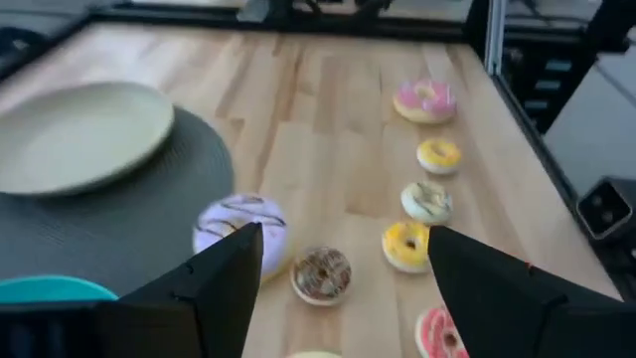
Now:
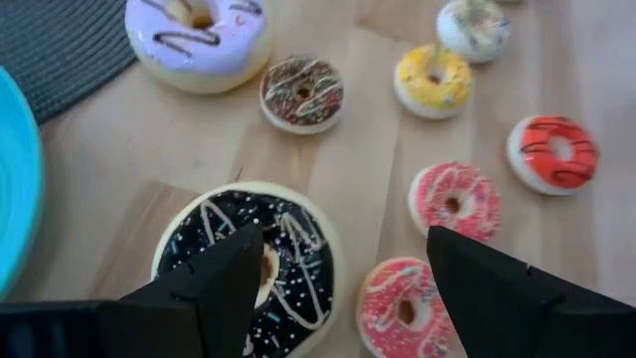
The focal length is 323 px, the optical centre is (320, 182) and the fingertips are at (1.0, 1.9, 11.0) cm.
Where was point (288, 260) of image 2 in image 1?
out of view
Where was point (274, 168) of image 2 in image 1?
[310, 336]
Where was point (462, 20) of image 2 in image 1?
[418, 198]
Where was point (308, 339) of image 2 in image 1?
out of view
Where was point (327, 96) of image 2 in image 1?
[340, 275]
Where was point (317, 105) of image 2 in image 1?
[334, 282]
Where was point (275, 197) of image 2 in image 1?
out of view
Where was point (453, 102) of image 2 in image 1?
[427, 259]
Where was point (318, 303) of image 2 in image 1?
out of view
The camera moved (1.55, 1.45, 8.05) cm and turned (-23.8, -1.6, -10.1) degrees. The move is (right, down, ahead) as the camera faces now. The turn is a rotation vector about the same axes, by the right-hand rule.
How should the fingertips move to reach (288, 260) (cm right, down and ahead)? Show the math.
Match in image 1: out of view, so can't triangulate
Depth by eye ~ 13.5 cm
Right of the camera = (x - centre x) * depth / focal length = (288 - 320) * 13.5 / 323 = -1.3 cm
Down from the camera = (y - centre y) * depth / focal length = (260 - 182) * 13.5 / 323 = 3.3 cm
Offset = (right, down, depth) - fingertips = (-1.3, 3.3, 13.5) - (1.0, 1.9, 11.0) = (-2.3, 1.4, 2.5) cm
Between the fingers? no
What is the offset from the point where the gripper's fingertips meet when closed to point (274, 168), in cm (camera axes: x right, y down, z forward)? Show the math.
Match in image 1: (310, 336)
Lens distortion: small
With the camera's turn undone = (310, 336) rotated by (23.8, 1.6, 10.1) degrees = (307, 189)
Disparity in x = 307 - 274 = 33 px
Pixels from centre = 307 - 320 = -13 px
Depth = (focal length * move right - pixels from centre * move ahead) / disparity = (323 * 1.55 - (-13) * 8.05) / 33 = (500.65 - (-104.65)) / 33 = 605.3 / 33 = 18.3 cm
Right of the camera = (x - centre x) * depth / focal length = (274 - 320) * 18.3 / 323 = -2.6 cm
Down from the camera = (y - centre y) * depth / focal length = (168 - 182) * 18.3 / 323 = -0.8 cm
Offset = (right, down, depth) - fingertips = (-2.6, -0.8, 18.3) - (1.0, 1.9, 11.0) = (-3.6, -2.7, 7.3) cm
Between the fingers? no
